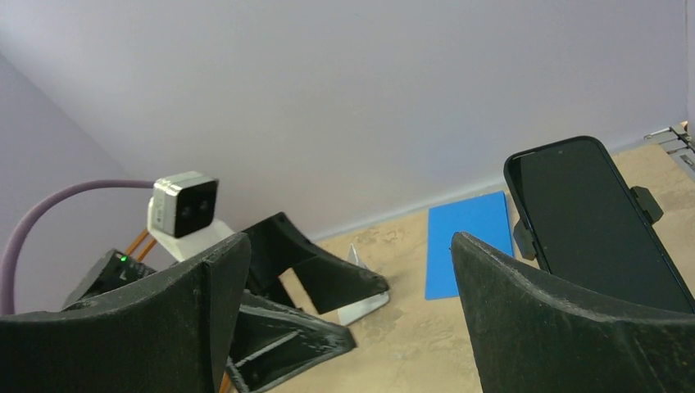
With the white stand @ (184, 247) as the goal, is the required motion of the phone @ (599, 247) to the left or to the right in the image? left
Does a forward translation of 4cm leave the gripper's fingertips short of the point level with the white stand @ (184, 247)? Yes or no? yes
